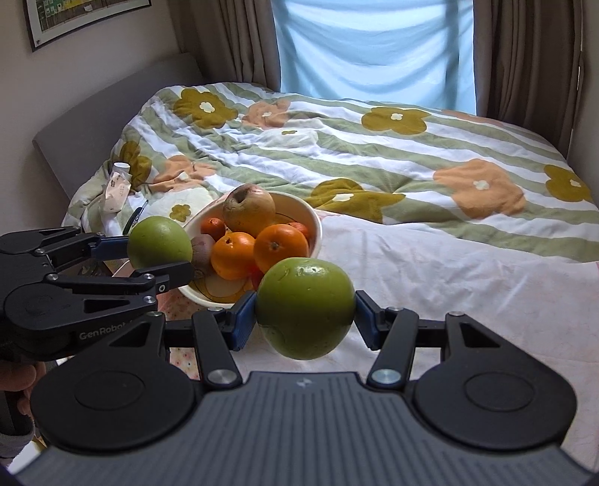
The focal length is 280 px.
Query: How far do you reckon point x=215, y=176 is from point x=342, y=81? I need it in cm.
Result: 98.3 cm
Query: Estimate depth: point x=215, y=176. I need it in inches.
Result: 37.0 in
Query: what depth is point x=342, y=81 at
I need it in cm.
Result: 143.0 cm
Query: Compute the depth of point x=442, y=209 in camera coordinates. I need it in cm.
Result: 62.9 cm
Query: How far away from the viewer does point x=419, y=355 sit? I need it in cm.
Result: 23.5 cm
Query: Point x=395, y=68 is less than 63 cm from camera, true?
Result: no
